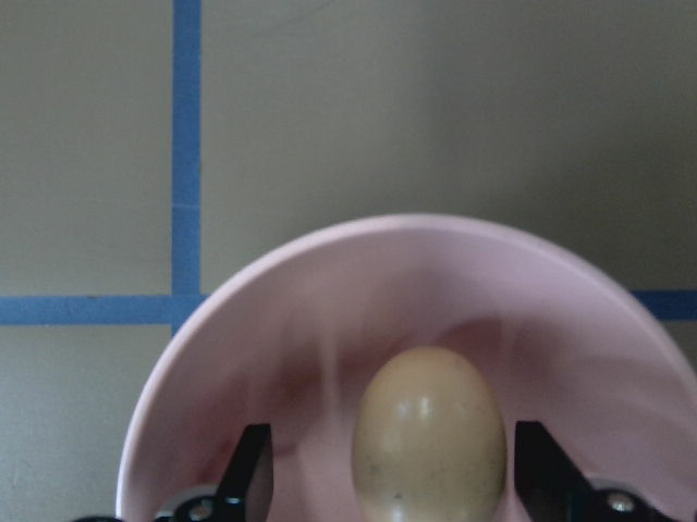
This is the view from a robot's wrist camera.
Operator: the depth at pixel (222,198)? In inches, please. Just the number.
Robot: 6.9
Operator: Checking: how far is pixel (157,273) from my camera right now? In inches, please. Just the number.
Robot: 6.9
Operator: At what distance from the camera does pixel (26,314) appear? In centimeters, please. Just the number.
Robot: 17.7
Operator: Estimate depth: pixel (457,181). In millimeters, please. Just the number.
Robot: 170
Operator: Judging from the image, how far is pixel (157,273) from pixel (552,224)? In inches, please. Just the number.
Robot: 5.4
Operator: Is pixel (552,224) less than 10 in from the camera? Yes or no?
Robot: yes
